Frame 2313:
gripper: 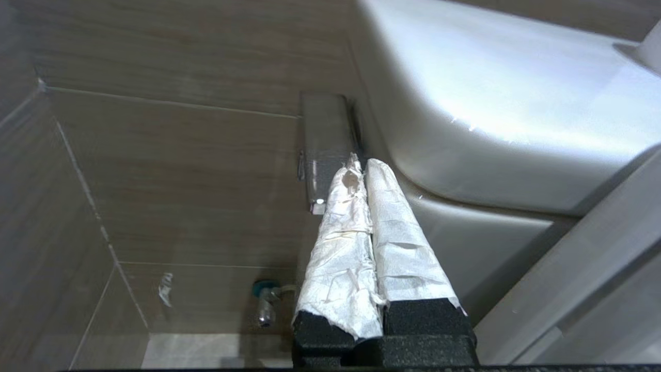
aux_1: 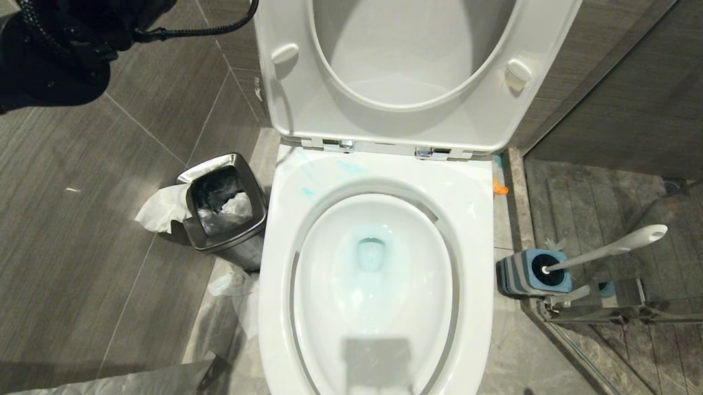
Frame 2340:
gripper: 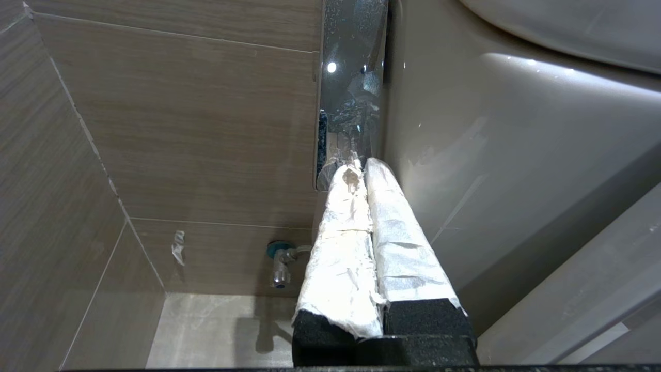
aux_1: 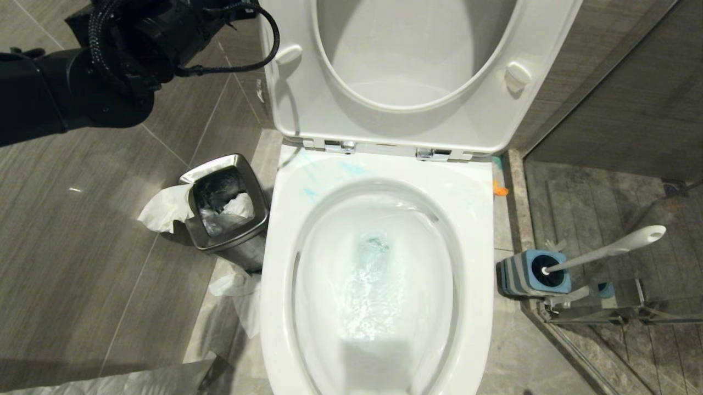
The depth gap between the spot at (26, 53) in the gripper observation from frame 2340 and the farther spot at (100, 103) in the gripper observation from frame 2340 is 7.2 cm.
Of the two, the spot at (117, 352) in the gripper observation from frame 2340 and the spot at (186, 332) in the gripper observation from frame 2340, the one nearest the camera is the spot at (117, 352) in the gripper observation from frame 2340.
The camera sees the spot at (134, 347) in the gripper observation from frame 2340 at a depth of 57.8 cm.
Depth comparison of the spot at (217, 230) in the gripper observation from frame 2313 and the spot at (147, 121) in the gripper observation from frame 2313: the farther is the spot at (217, 230) in the gripper observation from frame 2313.
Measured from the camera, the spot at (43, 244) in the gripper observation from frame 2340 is 33.1 cm away.
